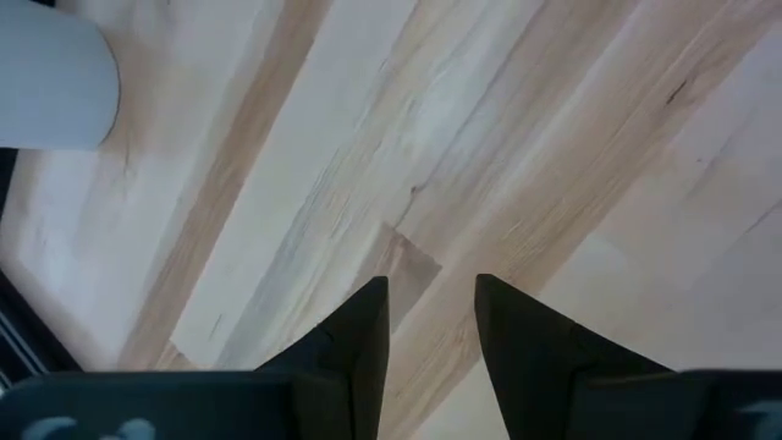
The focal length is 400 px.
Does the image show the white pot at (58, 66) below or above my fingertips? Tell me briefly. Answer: In the image, the white pot at (58, 66) is above the fingertips.
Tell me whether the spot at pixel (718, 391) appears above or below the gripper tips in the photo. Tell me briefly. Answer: The spot at pixel (718, 391) appears below the gripper tips in the photo.
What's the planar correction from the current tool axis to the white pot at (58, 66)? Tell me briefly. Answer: Move 22.8 centimeters left and 6.5 centimeters up.
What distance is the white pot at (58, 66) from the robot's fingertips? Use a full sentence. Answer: Distance from the claw tips to the white pot at (58, 66) is estimated at 29.5 centimeters.
